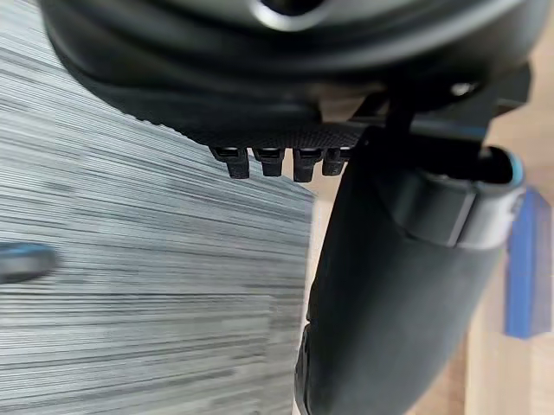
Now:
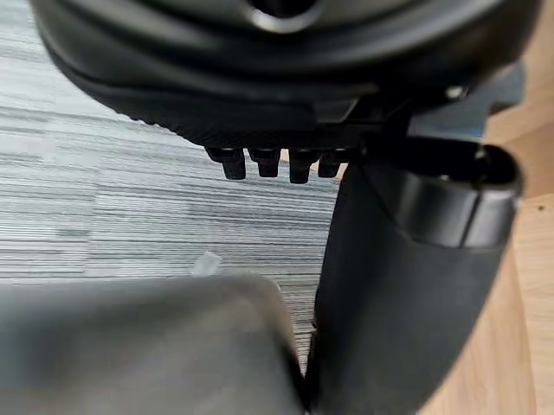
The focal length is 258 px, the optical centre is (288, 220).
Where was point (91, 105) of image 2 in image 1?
hidden
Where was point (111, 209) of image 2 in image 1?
[97, 171]
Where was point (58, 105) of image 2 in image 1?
[52, 58]
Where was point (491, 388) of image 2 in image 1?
hidden
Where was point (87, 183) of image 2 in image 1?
[76, 142]
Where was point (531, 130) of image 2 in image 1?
hidden
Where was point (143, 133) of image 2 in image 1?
hidden
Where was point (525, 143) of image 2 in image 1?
hidden
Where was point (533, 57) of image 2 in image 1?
hidden
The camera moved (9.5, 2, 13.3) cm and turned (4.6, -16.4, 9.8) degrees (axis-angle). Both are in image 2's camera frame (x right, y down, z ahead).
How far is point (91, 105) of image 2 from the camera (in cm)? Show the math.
Same point in image 1: hidden, so can't triangulate
Depth by eye ≈ 48.6 cm
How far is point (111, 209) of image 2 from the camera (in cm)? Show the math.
Same point in image 1: (97, 171)
Lens distortion: small
With the camera's turn undone = (97, 171) rotated by (-4.6, 16.4, -9.8) degrees = (191, 220)
Disparity in x = 191 - 111 = 80 px
Pixels from centre = 191 - 288 = -97 px
Depth = (focal length · move right - pixels from centre · move ahead) / disparity = (258 · 9.5 - (-97) · 13.3) / 80 = (2451 - (-1290.1)) / 80 = 3741.1 / 80 = 46.8 cm
